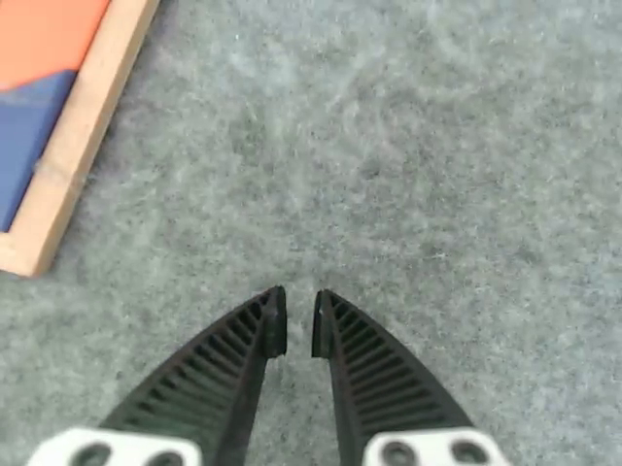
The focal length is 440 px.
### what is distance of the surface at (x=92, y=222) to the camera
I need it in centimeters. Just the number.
13.3

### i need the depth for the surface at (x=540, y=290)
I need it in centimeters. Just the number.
15.4

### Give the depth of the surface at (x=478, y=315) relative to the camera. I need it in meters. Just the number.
0.149

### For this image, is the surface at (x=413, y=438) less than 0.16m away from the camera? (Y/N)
Y

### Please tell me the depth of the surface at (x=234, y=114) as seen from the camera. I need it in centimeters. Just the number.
14.5

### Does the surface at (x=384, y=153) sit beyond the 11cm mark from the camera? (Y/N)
Y

